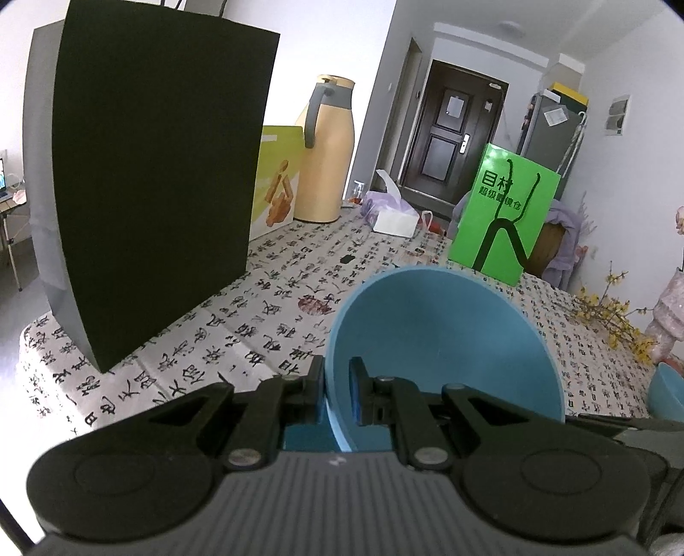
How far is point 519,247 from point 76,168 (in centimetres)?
74.8

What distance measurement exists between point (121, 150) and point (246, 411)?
235 millimetres

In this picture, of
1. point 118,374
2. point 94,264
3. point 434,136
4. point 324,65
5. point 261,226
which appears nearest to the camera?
point 94,264

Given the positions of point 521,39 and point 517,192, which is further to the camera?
point 521,39

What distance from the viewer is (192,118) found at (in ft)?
0.819

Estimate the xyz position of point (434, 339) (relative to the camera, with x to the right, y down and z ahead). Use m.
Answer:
(0.069, 0.040, 0.223)

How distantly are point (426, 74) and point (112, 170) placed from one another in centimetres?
505.3

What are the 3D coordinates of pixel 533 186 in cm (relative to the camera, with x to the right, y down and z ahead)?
(40.8, -20.8, 56.1)

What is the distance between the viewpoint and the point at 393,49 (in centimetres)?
248.3

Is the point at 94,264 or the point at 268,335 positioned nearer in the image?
the point at 94,264

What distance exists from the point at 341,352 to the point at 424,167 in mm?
5067

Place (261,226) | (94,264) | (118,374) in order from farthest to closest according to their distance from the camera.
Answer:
(261,226) > (118,374) > (94,264)

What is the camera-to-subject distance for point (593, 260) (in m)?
1.628

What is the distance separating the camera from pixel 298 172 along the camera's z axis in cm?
60.3

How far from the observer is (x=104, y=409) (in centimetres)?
21.8

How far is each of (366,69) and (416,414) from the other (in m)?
3.052

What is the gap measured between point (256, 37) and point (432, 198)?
4.790 metres

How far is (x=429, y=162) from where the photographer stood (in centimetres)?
460.4

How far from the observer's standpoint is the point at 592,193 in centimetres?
186.2

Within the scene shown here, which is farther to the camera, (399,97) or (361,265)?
(399,97)

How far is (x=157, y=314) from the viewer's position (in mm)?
308

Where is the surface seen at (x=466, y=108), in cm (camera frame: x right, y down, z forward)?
(192.7, -267.6, 404.6)

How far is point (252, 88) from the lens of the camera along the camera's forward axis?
0.990 feet
